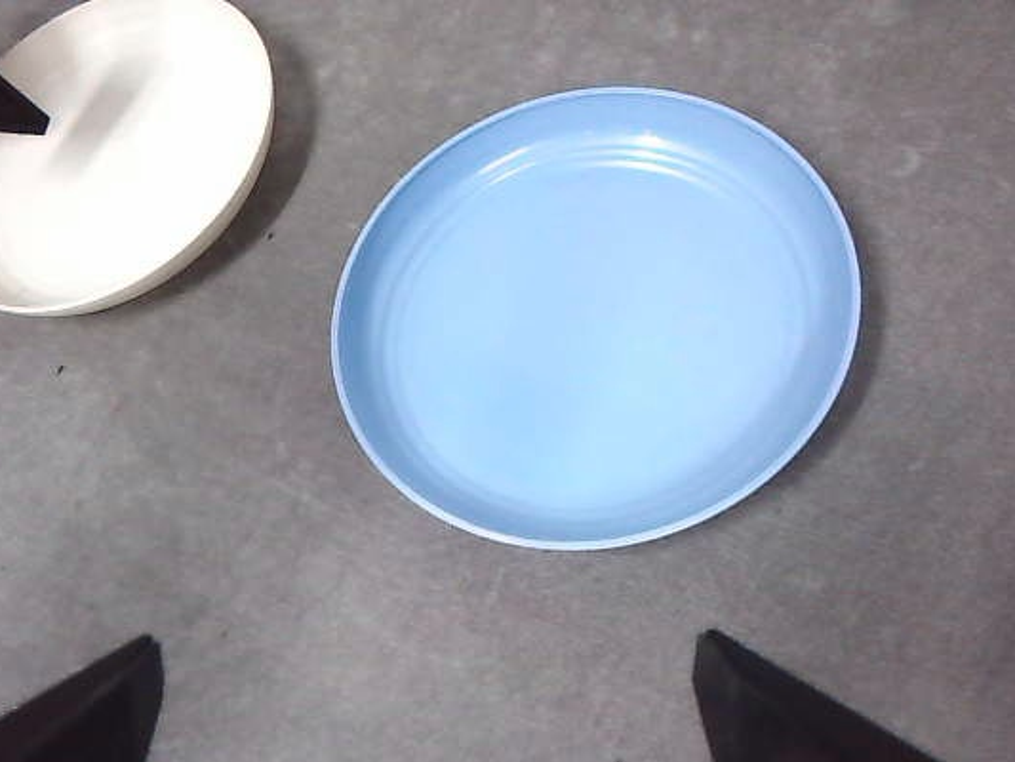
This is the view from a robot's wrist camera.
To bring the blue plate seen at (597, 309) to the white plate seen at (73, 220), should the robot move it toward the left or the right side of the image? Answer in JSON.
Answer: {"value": "left"}
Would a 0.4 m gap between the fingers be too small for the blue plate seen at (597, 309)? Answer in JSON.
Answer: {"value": false}
